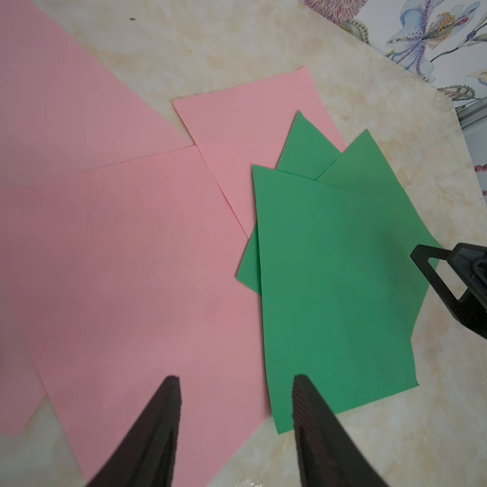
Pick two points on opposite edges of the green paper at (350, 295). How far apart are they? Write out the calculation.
Actual size: about 23.7 cm
Edges: (342, 154), (358, 406)
Size in pixels = sqrt((358 - 342)^2 + (406 - 154)^2) = 253 px
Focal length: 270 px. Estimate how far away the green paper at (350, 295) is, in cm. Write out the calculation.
Distance from the camera = focal length * actual size / size in pixels = 270 * 23.7 / 253 = 25.3 cm
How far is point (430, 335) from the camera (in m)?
0.318
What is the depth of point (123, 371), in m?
0.152
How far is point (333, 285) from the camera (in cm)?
25.3
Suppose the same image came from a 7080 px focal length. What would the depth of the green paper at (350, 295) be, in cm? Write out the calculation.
Distance from the camera = focal length * actual size / size in pixels = 7080 * 23.7 / 253 = 663.2 cm
